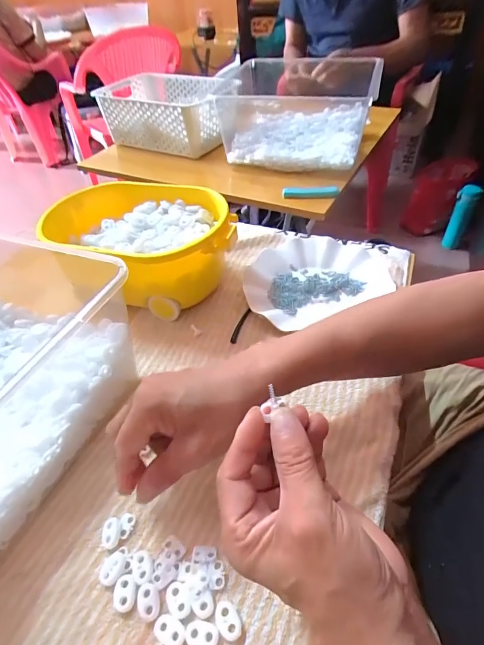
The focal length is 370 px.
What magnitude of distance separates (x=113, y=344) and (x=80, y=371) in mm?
37

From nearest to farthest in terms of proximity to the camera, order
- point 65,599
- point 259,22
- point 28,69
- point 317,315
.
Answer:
point 65,599 → point 317,315 → point 259,22 → point 28,69

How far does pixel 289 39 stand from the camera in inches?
51.14

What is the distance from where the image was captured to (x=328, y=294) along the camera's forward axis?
480mm

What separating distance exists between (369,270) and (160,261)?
279mm

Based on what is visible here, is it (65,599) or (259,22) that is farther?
(259,22)

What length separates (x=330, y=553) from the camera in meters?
0.18

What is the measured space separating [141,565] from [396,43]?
4.941 feet

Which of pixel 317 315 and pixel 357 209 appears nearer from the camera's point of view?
pixel 317 315

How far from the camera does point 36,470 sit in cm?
29.3

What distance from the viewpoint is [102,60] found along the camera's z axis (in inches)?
50.66

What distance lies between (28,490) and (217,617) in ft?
0.55

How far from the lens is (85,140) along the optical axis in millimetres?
1702

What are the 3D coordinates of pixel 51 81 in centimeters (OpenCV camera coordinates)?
(-95.9, -121.0, 188.0)

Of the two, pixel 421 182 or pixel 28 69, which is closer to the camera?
pixel 421 182

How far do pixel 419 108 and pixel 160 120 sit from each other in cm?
133.6

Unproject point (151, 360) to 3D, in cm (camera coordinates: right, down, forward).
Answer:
(-10.4, 4.4, 43.1)

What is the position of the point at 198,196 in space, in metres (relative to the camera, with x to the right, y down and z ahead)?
(-0.058, -0.170, 0.505)

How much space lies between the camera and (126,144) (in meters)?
0.89

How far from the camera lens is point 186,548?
0.29 metres

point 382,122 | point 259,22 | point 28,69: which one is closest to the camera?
point 382,122

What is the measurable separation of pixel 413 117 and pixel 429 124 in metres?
0.21

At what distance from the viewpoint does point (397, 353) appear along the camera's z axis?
33.4 cm
